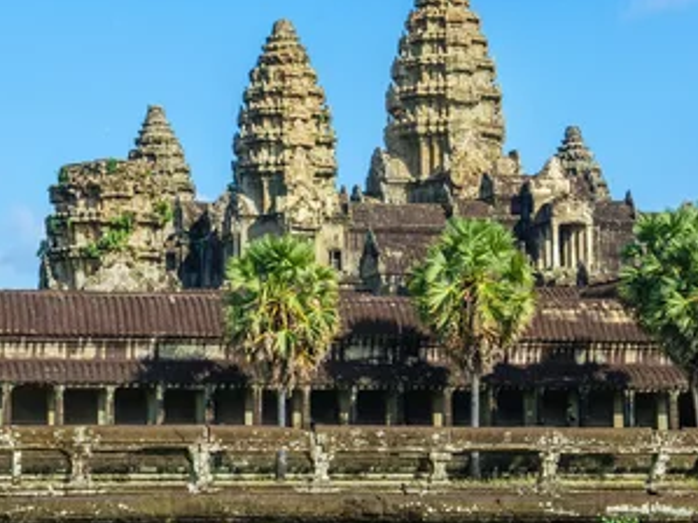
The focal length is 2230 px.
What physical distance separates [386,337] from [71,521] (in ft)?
169

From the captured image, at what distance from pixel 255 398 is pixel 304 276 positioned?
5.19 meters

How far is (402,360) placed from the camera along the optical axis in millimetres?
73134

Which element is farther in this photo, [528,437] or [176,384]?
[176,384]

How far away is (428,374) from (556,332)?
185 inches

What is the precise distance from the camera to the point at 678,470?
55990 millimetres

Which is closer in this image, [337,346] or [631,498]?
[631,498]

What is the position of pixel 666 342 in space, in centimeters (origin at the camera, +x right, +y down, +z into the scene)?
(897, 227, 6344)

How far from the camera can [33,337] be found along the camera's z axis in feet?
230

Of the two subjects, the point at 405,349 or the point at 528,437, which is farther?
the point at 405,349

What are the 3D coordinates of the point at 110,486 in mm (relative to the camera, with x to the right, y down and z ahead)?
(-2972, 2812, 27849)

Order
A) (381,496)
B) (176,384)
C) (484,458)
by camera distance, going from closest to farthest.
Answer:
(381,496), (484,458), (176,384)

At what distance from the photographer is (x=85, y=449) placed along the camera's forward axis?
2510 cm

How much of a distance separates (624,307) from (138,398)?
16.4 metres

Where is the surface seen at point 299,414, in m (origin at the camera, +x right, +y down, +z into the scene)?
(-1.61, 5.00, 73.13)

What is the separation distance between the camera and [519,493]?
932 inches

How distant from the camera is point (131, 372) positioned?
70.1 meters

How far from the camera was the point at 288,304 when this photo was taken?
64.8 m

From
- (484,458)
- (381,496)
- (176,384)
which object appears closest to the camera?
(381,496)

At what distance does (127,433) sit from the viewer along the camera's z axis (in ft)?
84.5

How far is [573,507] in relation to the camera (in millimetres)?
22674

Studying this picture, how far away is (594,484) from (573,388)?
138 ft

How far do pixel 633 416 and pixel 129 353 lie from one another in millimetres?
17662
